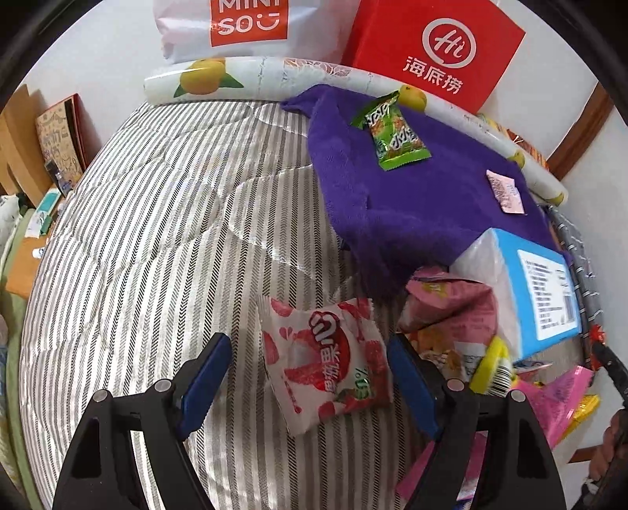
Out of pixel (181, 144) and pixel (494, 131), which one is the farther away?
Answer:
pixel (494, 131)
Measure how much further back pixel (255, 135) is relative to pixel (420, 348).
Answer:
91 millimetres
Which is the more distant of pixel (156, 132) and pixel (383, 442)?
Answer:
pixel (156, 132)
